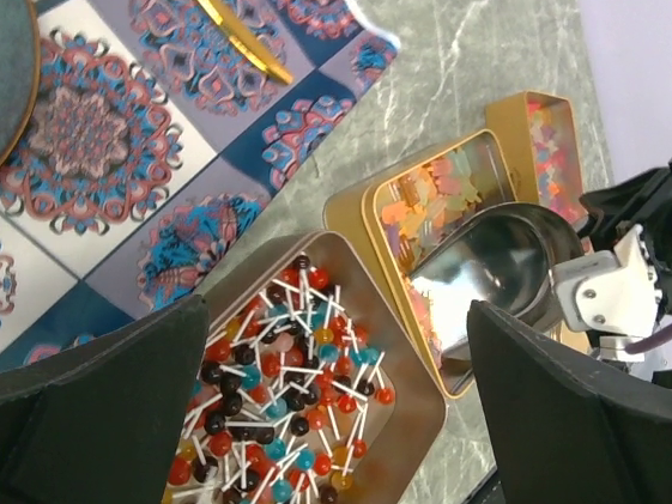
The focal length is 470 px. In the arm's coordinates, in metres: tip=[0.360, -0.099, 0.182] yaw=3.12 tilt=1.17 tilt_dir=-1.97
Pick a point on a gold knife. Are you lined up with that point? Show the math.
Gold knife: at (228, 22)
Where the gripper would land, going straight down: (162, 313)
Gap right in the picture ≈ 0.028 m
Gap up in the picture ≈ 0.200 m
Picture right, in the arm's axes = (cos(yaw), sin(yaw)) = (cos(3.12), sin(3.12)) = (-1.000, 0.022)
Picture up, in the arm's axes = (-sin(yaw), cos(yaw)) = (-0.022, -1.000)
Move = gap right × picture right + gap up × picture up = 0.028 × (-1.000, 0.022) + 0.200 × (-0.022, -1.000) = (-0.032, -0.199) m
Target = tip + move = (0.360, -0.099) + (-0.032, -0.199) = (0.328, -0.298) m
Distance to move = √((-0.032)² + (-0.199)²) = 0.202 m
Lined up (within 0.02 m)? 0.202 ≥ 0.02, so no
